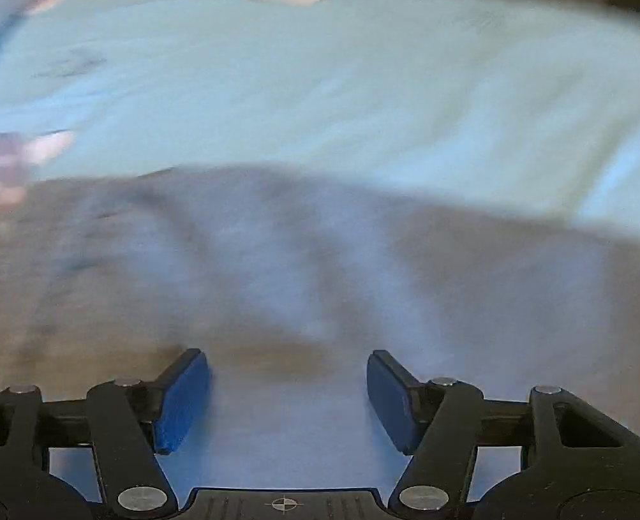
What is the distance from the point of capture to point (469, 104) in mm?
279

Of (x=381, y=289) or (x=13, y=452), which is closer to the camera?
(x=13, y=452)

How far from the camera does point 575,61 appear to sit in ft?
1.105

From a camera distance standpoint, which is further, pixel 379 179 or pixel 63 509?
pixel 379 179

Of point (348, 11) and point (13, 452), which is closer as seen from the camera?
point (13, 452)

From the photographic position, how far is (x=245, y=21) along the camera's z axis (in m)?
0.346

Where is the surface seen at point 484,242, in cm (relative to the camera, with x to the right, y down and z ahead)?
(7.4, -0.8, 20.9)

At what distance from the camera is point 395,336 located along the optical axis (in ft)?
0.599

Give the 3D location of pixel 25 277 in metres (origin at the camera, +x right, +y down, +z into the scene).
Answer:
(-0.115, 0.007, 0.164)

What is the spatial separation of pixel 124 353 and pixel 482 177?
0.621 feet

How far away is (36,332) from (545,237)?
22.0 centimetres

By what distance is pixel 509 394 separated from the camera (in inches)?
6.64

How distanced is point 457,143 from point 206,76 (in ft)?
0.557

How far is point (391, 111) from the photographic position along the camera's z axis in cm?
27.3

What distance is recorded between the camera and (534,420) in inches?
3.34

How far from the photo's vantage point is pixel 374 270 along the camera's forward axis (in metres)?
0.197

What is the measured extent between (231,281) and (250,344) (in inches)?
1.01

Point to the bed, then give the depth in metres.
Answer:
(281,66), 0.303 metres
